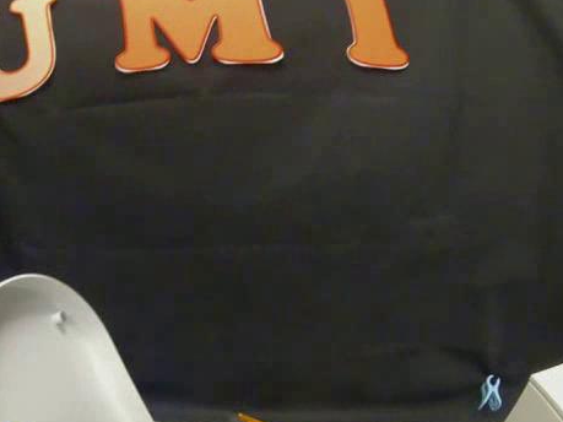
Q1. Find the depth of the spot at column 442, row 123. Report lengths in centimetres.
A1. About 95.2 cm.

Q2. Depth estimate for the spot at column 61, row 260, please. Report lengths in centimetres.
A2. About 94.4 cm.

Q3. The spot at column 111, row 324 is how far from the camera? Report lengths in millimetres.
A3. About 1006 mm.

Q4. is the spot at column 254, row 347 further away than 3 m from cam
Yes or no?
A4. No.

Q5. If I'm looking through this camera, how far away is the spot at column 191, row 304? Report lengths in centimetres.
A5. About 99.9 cm.

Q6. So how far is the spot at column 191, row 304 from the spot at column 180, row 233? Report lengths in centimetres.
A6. About 22.4 cm.

